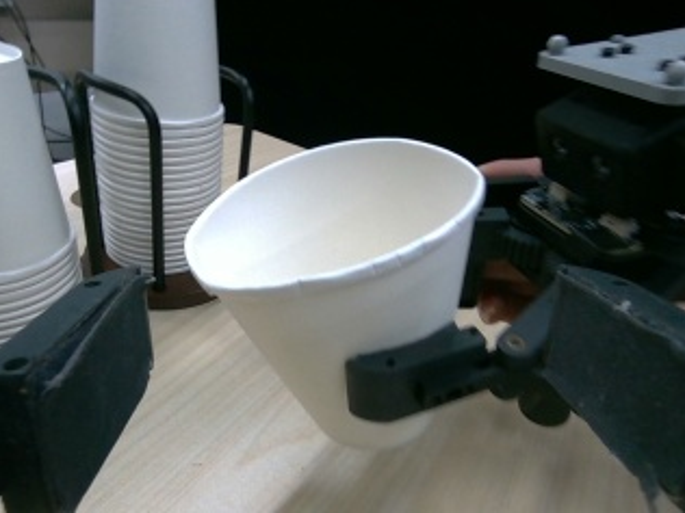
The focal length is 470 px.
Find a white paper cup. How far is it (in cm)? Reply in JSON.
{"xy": [326, 247], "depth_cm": 18.1}
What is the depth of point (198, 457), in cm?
20.9
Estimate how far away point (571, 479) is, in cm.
22.9
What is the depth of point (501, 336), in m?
0.137
